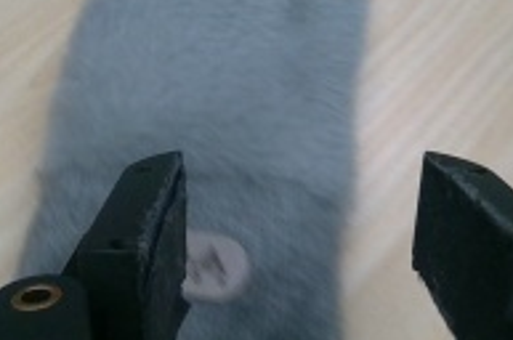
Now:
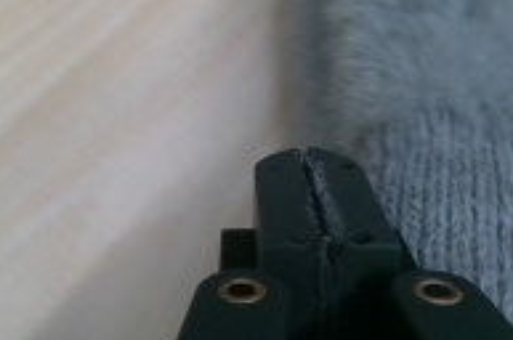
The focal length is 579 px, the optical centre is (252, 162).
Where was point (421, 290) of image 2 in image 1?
on the gripper
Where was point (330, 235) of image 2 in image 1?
on the gripper
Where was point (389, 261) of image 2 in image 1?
on the gripper
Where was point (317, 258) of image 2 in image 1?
on the gripper
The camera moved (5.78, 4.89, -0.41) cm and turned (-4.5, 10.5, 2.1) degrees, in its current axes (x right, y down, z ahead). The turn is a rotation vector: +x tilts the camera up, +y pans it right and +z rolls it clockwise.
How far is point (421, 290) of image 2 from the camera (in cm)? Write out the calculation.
Same point in image 1: it moves with the camera, so can't triangulate
Depth by eye ≈ 7.3 cm
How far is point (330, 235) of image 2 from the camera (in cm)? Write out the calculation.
Same point in image 1: it moves with the camera, so can't triangulate
Depth by eye ≈ 8.7 cm
